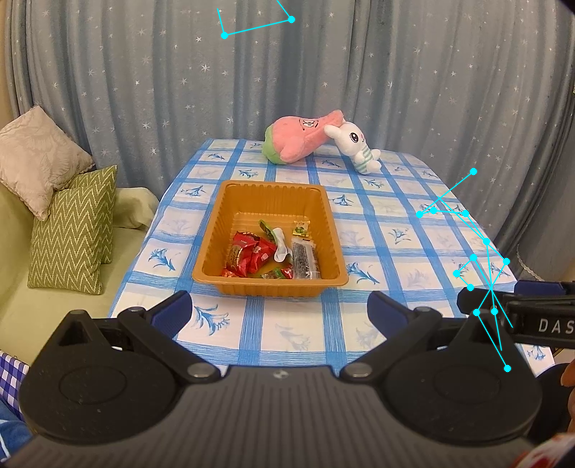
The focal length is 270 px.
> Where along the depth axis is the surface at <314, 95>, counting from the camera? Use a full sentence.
In camera coordinates, the surface at <314, 95> has a depth of 33.1 in.
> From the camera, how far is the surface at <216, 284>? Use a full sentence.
The surface at <216, 284> has a depth from the camera of 13.6 in.
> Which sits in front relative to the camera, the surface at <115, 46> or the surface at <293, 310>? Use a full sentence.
In the depth comparison of the surface at <115, 46> and the surface at <293, 310>, the closer one is the surface at <293, 310>.
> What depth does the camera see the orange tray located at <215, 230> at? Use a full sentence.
The distance from the camera to the orange tray located at <215, 230> is 17.4 in.
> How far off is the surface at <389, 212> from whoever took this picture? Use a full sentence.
The estimated depth of the surface at <389, 212> from the camera is 24.1 in.
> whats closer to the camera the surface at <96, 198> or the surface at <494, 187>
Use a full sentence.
When the surface at <96, 198> and the surface at <494, 187> are compared by distance to the camera, the closer is the surface at <96, 198>.
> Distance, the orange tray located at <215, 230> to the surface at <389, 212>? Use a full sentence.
Going straight from the orange tray located at <215, 230> to the surface at <389, 212> covers 16.1 in.
